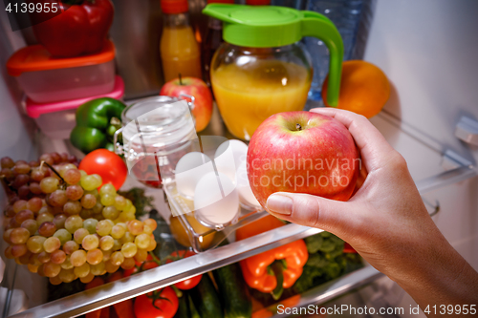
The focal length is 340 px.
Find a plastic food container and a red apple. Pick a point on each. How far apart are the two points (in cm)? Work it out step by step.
Plastic food container: at (62, 74), depth ≈ 45.1 cm
Red apple: at (302, 157), depth ≈ 28.7 cm
Gap in the image plane ≈ 31.1 cm
Depth gap = 45.1 − 28.7 = 16.4 cm
Total distance = √(gap in the image plane² + depth gap²) = √(31.1² + 16.4²) = 35.2 cm
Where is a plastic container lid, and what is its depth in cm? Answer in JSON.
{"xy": [54, 63], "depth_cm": 43.4}
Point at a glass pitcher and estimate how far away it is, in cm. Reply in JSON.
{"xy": [268, 62], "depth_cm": 43.9}
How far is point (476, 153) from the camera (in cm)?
41.3
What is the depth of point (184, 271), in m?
0.337
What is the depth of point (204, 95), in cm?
50.5
